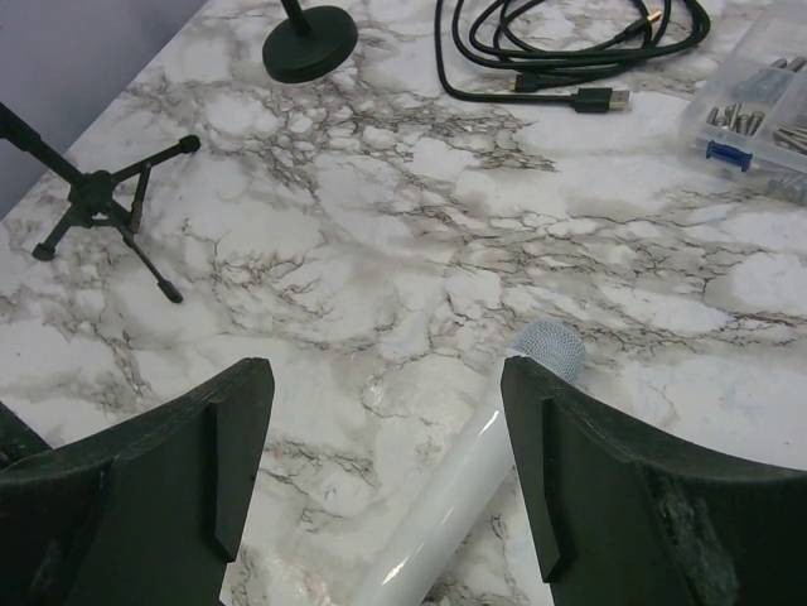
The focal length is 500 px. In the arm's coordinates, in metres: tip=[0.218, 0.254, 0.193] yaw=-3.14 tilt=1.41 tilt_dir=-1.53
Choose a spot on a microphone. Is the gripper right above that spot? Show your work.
Microphone: at (472, 470)
Where the gripper would land: (465, 472)
Error right in the picture ≈ 0.003 m
Error up in the picture ≈ 0.002 m
Picture right, in the arm's axes = (cos(yaw), sin(yaw)) = (cos(-3.14), sin(-3.14)) = (-1.000, -0.002)
Picture up, in the arm's axes = (-sin(yaw), cos(yaw)) = (0.002, -1.000)
Move = error right · picture right + error up · picture up = 0.003 · (-1.000, -0.002) + 0.002 · (0.002, -1.000) = (-0.003, -0.002) m
New position = tip + move = (0.218, 0.254) + (-0.003, -0.002) = (0.215, 0.252) m
Length of the move = √((-0.003)² + (-0.002)²) = 0.004 m
Lined up (within 0.02 m)? 0.004 < 0.02, so yes
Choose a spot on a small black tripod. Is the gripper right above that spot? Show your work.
Small black tripod: at (91, 198)
Where the gripper would land: (465, 472)
Error right in the picture ≈ -0.302 m
Error up in the picture ≈ 0.238 m
Picture right, in the arm's axes = (cos(yaw), sin(yaw)) = (cos(-3.14), sin(-3.14)) = (-1.000, -0.002)
Picture up, in the arm's axes = (-sin(yaw), cos(yaw)) = (0.002, -1.000)
Move = error right · picture right + error up · picture up = -0.302 · (-1.000, -0.002) + 0.238 · (0.002, -1.000) = (0.302, -0.237) m
New position = tip + move = (0.218, 0.254) + (0.302, -0.237) = (0.520, 0.017) m
Length of the move = √(0.302² + (-0.237)²) = 0.384 m
Lined up (within 0.02 m)? 0.384 ≥ 0.02, so no
